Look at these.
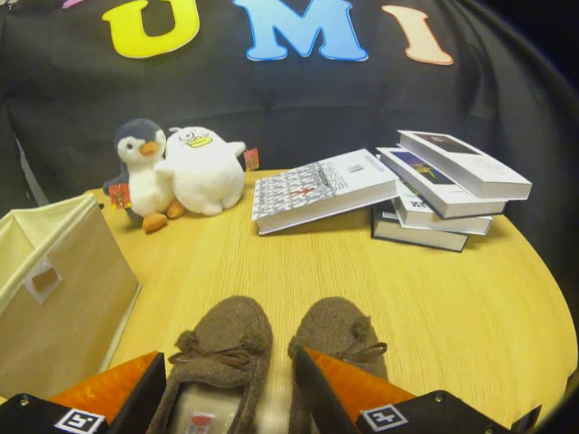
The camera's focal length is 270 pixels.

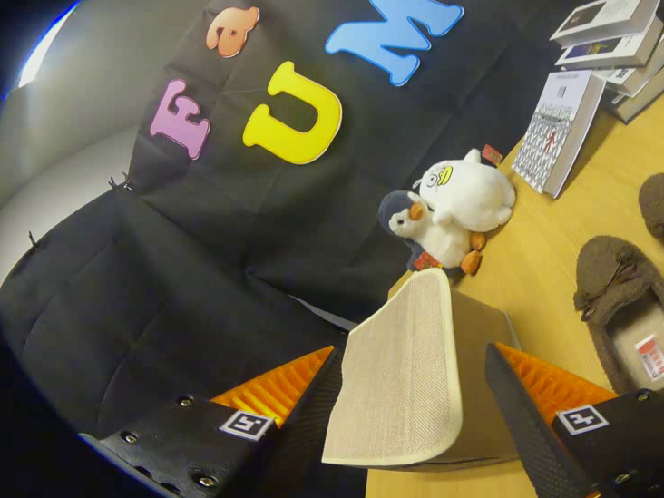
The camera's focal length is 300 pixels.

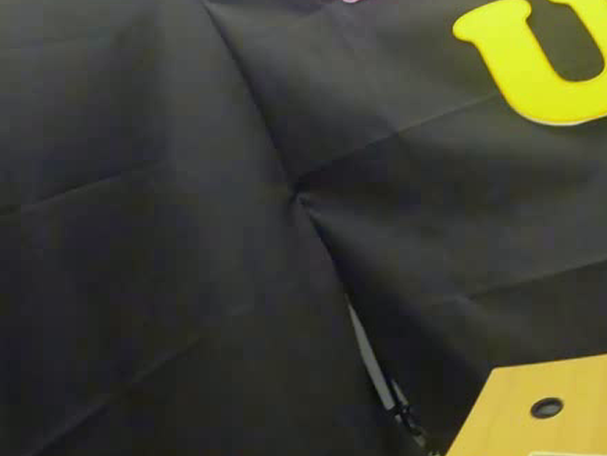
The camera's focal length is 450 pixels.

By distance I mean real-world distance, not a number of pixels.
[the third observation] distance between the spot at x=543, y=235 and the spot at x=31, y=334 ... 93.2 centimeters
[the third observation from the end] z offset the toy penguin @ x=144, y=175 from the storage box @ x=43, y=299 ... 29.3 centimeters
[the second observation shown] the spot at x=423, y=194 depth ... 57.7 centimeters
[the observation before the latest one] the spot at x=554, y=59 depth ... 50.1 centimeters
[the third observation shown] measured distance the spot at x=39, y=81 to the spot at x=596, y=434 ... 119.0 centimeters
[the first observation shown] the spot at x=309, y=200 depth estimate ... 42.7 centimeters
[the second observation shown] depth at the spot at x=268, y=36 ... 72.7 centimeters
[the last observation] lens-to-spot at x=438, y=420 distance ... 102.9 centimeters
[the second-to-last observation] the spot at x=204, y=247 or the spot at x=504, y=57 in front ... The spot at x=504, y=57
